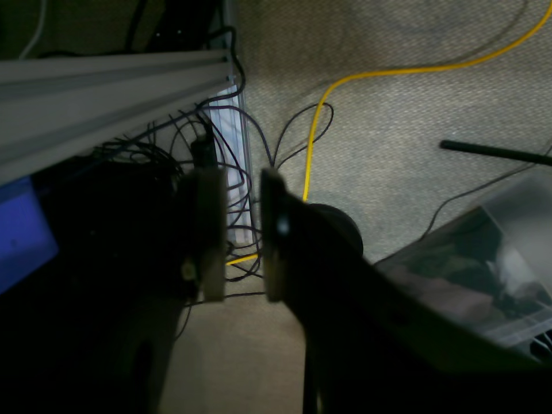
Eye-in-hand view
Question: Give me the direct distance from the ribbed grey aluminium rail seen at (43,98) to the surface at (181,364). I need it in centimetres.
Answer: Approximately 101.8 cm.

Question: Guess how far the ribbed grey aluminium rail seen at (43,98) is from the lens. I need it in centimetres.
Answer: Approximately 17.8 cm.

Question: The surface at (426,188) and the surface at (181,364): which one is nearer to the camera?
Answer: The surface at (426,188).

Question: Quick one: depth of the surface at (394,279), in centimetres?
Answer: Approximately 63.8 cm.

